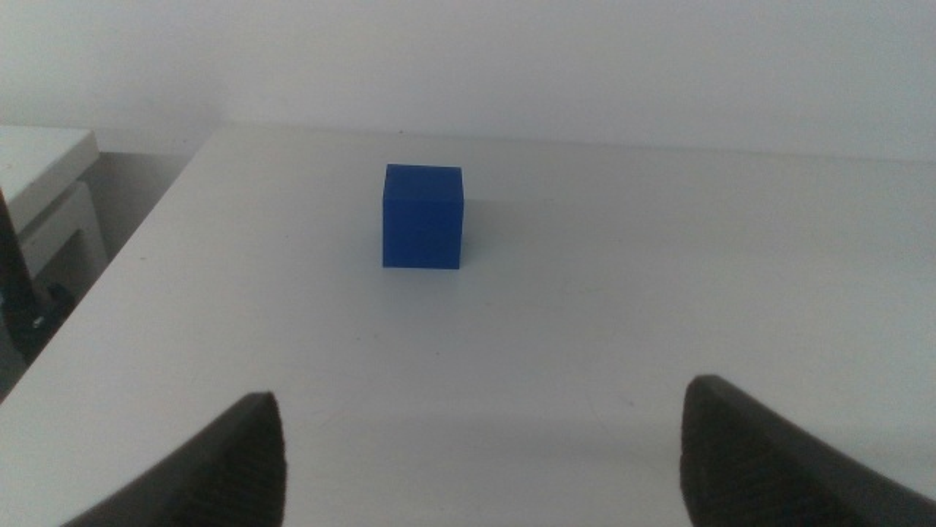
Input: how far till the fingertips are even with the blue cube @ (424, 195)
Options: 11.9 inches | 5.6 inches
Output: 11.9 inches
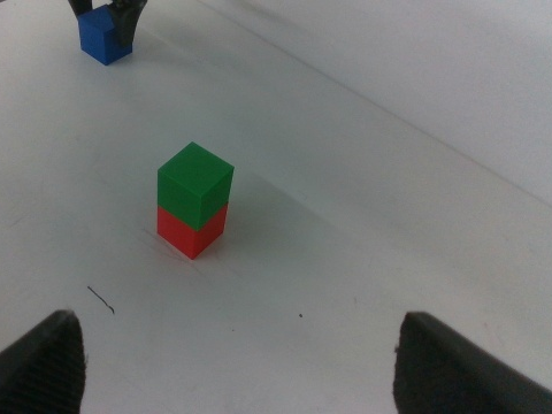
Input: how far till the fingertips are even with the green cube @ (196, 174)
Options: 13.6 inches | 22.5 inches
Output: 13.6 inches
